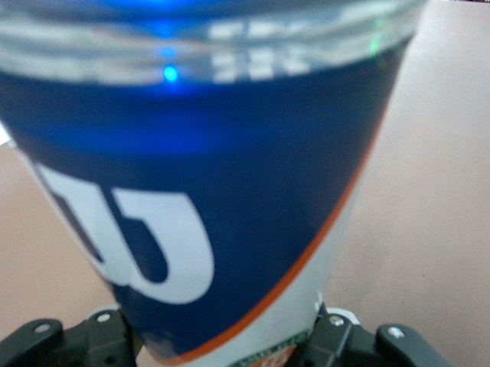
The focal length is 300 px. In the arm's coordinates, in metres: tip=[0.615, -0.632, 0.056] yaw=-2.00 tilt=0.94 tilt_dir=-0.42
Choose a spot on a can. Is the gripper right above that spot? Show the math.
Can: at (230, 191)
Where the gripper would land: (228, 298)
Gap right in the image ≈ 0.010 m
Gap up in the image ≈ -0.041 m (measured in the arm's xy plane; from this camera angle, the point appears above the landing spot)
Image right, in the arm's axes = (cos(yaw), sin(yaw)) = (cos(-2.00), sin(-2.00)) = (-0.416, -0.909)
Image up, in the arm's axes = (-sin(yaw), cos(yaw)) = (0.909, -0.416)
Move = gap right × image right + gap up × image up = 0.010 × (-0.416, -0.909) + (-0.041) × (0.909, -0.416) = (-0.041, 0.008) m
New position = tip + move = (0.615, -0.632) + (-0.041, 0.008) = (0.574, -0.624) m
Distance to move = √((-0.041)² + 0.008²) = 0.042 m
Lined up (within 0.02 m)? 0.042 ≥ 0.02, so no
